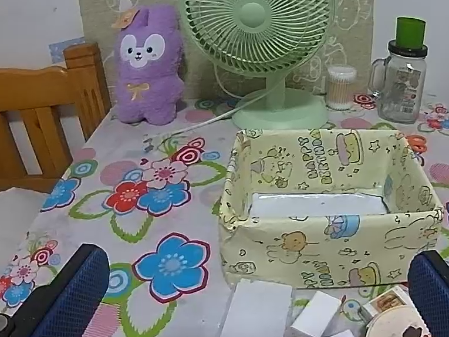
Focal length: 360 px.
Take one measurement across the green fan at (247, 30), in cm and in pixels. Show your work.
True span ~ 20.6 cm
Edge pixels: (185, 30), (327, 30)
Apparent span = 327 - 185 = 142 px
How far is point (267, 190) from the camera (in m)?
0.452
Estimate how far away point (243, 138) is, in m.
0.414
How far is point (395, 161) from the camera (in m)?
0.404
